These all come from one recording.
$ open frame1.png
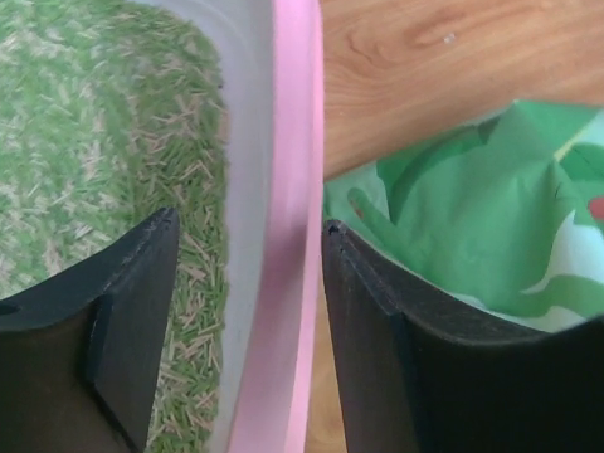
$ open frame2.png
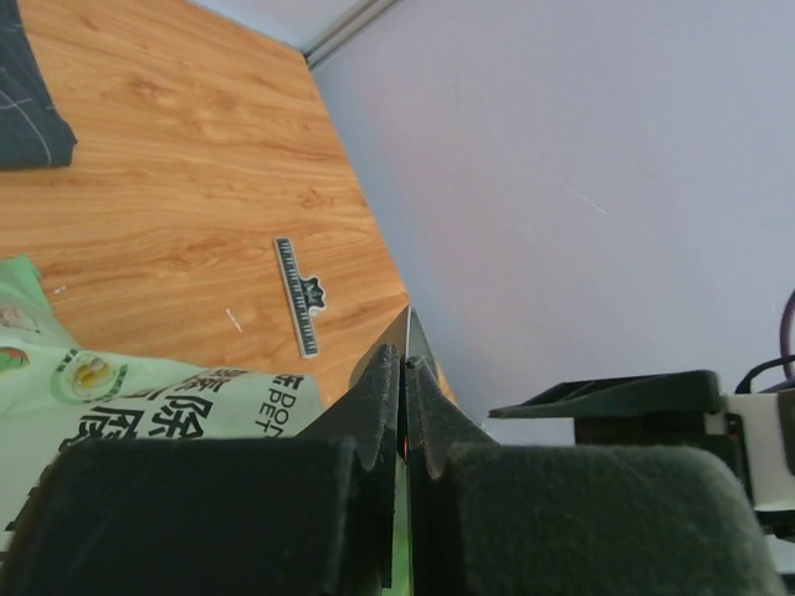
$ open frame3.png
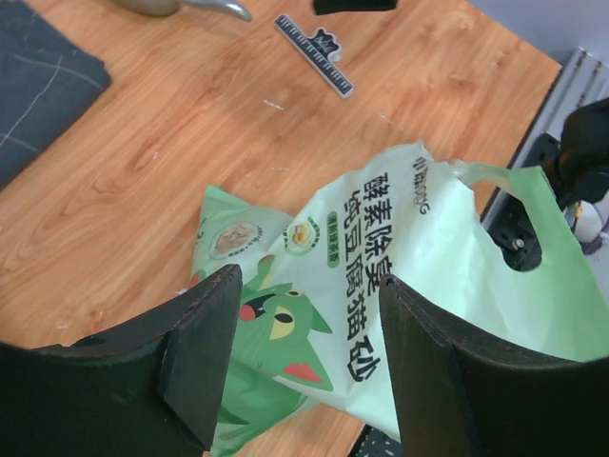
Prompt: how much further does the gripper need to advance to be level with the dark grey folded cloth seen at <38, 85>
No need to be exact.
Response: Roughly 11 inches.

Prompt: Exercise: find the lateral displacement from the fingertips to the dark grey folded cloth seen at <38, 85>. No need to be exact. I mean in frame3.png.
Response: Left: 12 inches.

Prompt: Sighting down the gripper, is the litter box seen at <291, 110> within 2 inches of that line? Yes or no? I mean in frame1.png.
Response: Yes.

